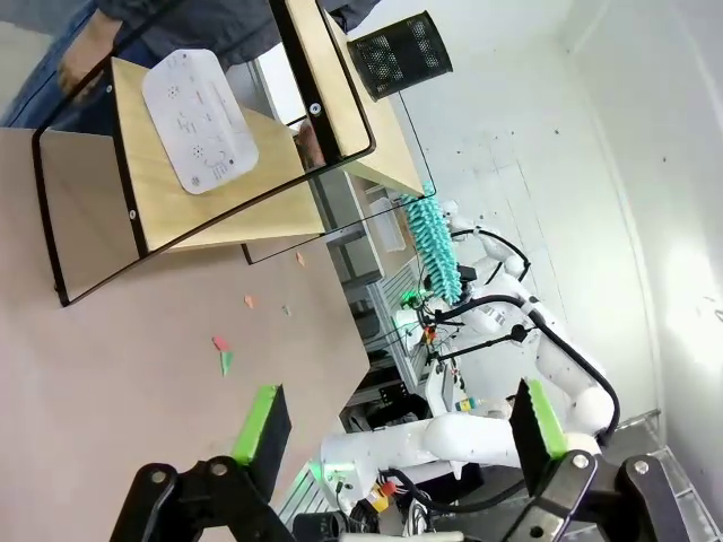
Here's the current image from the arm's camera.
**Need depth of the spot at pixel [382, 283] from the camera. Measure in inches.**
It's 83.3 inches away.

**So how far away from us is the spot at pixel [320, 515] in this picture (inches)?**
Somewhere near 31.4 inches.

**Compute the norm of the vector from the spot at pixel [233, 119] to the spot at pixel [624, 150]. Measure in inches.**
It's about 132.6 inches.

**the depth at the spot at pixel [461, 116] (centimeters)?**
It's 338.2 centimeters away.

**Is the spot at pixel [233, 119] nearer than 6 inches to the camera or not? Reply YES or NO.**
NO

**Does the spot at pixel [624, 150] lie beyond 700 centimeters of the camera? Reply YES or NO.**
NO

